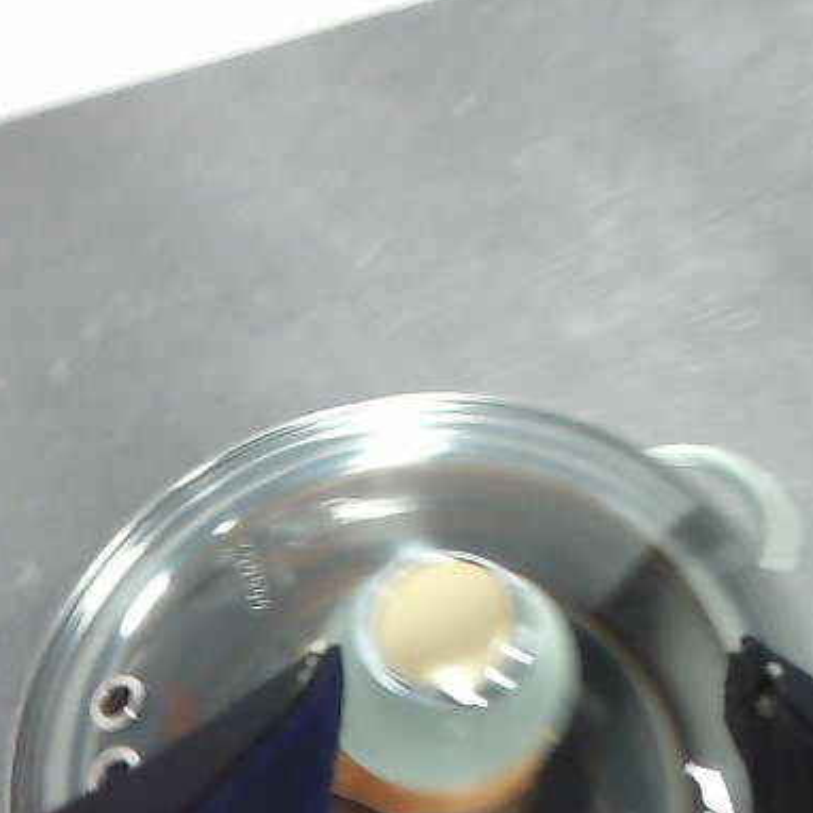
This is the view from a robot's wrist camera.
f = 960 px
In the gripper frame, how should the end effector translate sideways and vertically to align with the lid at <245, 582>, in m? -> left by 0.102 m, down by 0.081 m
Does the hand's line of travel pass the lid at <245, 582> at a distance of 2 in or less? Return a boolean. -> false
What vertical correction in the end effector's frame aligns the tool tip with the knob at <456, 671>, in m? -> down by 0.058 m
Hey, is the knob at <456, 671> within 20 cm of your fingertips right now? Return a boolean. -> true
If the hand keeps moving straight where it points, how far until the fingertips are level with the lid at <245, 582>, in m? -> 0.189 m
